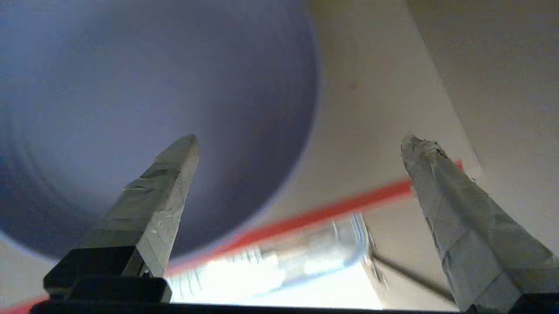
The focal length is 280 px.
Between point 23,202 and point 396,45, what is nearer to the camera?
point 23,202

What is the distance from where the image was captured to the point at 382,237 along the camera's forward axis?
0.363 m

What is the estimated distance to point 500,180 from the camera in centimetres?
14.3

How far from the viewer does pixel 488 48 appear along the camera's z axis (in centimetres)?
12.5

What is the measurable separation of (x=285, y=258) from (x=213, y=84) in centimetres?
24.6

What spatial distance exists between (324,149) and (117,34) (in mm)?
157

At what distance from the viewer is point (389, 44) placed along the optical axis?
181mm

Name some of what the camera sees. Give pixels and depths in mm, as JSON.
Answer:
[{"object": "dish", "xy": [153, 87], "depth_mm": 180}]

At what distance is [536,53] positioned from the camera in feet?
0.348

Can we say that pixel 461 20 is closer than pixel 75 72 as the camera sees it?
Yes

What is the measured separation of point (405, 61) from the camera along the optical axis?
0.178 metres

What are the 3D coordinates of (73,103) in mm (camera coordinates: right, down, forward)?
(-131, -35, 175)

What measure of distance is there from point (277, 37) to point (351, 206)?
11.2cm

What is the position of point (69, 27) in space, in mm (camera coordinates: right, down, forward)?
(-138, -86, 182)

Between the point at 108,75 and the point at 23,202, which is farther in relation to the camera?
the point at 108,75

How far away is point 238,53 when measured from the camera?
7.13 inches

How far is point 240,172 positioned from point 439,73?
5.09 inches

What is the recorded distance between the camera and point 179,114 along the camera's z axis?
17.6cm
